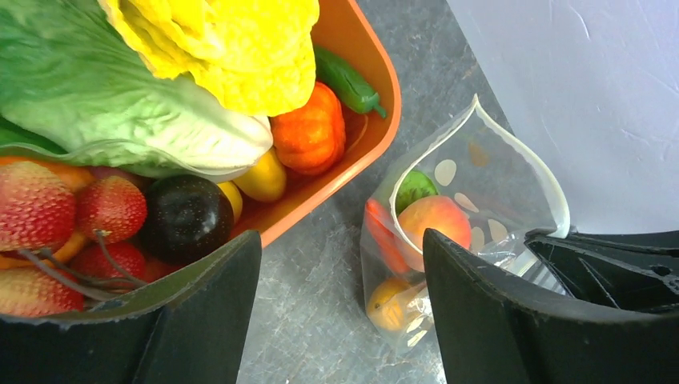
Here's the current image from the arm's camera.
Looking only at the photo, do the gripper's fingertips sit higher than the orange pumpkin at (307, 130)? No.
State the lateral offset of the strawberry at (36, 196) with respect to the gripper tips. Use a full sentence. The off-center distance of the strawberry at (36, 196) from the gripper centerline is 12.9 centimetres to the left.
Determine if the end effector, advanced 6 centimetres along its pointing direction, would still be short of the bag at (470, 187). Yes.
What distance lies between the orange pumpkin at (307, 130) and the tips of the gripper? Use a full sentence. The distance from the fingertips to the orange pumpkin at (307, 130) is 15.3 centimetres.
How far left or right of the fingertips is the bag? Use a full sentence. The lateral offset of the bag from the gripper fingertips is 12.3 centimetres to the right.
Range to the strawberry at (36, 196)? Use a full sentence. The z-distance from the camera to the strawberry at (36, 196) is 14.5 centimetres.
